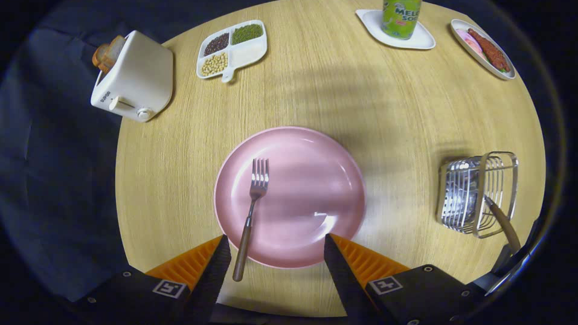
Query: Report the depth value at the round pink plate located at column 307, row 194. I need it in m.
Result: 0.268 meters, roughly.
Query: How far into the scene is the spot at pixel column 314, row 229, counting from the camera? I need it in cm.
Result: The camera is 25.8 centimeters from the spot at pixel column 314, row 229.
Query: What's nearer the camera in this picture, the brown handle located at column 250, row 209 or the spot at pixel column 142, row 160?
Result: The brown handle located at column 250, row 209 is the nearer one.
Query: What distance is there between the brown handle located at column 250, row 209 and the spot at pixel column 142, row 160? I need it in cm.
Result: About 31.0 centimeters apart.
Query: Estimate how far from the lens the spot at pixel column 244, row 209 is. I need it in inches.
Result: About 11.2 inches from the camera.
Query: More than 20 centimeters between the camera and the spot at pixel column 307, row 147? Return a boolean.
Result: True
